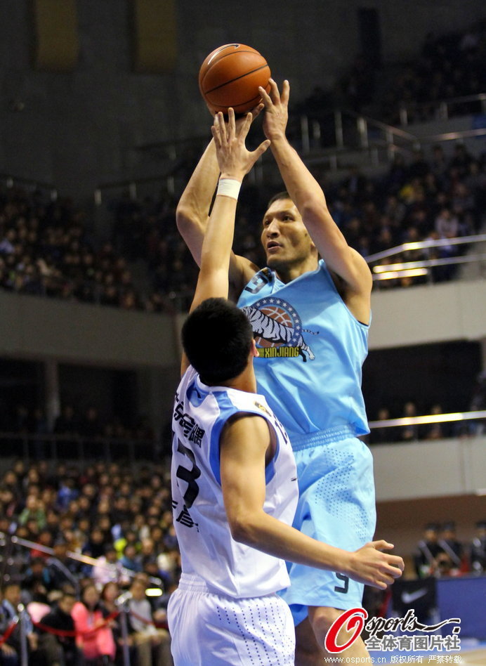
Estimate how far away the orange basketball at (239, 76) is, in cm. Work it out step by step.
Edges: (236, 43), (236, 117)
Actual size: about 31.5 cm
Size in the image = 117 - 43 = 74 px
Focal length: about 1010 px
Depth = focal length * actual size / size in the image = 1010 * 31.5 / 74 = 429.9 cm
